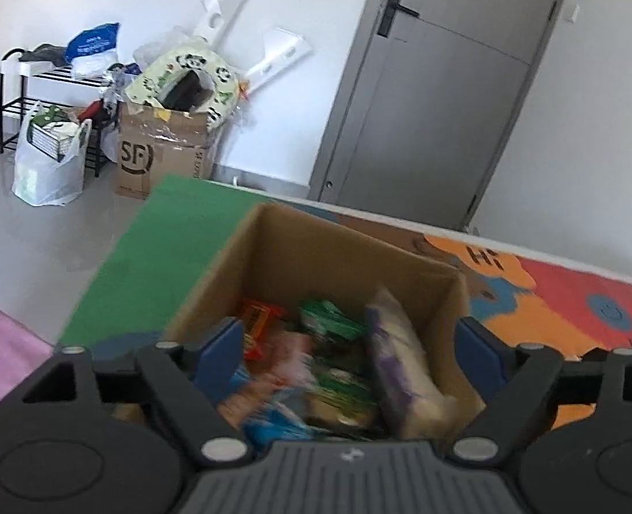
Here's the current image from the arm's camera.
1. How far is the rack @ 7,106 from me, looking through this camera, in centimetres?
159.3 centimetres
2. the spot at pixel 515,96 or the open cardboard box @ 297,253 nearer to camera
The open cardboard box @ 297,253
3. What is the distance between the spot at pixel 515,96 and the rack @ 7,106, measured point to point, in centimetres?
247.1 centimetres
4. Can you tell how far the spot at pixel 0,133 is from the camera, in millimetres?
1590 millimetres
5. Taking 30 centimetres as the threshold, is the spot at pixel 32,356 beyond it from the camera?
Yes
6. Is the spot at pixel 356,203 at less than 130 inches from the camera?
Yes
